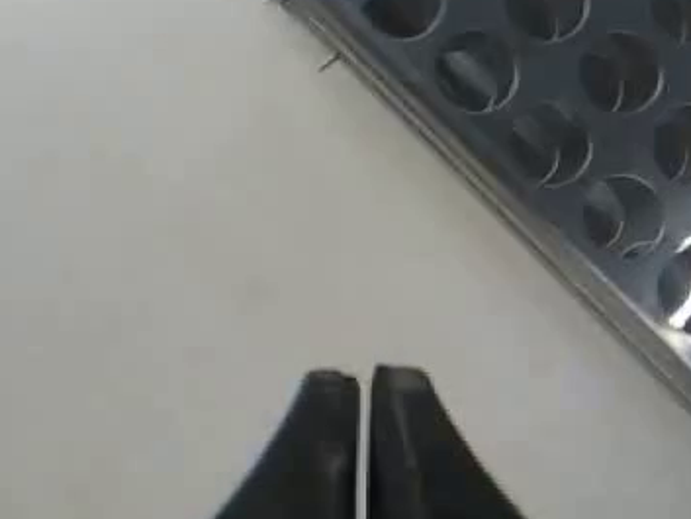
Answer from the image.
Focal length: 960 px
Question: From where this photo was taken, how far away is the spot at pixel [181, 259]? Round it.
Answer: 13 inches

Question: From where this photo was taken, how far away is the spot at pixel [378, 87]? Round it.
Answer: 12 inches

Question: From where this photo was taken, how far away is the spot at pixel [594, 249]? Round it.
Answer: 9 inches

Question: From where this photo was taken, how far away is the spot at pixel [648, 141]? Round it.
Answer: 9 inches

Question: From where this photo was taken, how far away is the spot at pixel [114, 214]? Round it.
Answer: 13 inches

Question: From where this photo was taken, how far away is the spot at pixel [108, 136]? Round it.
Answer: 13 inches

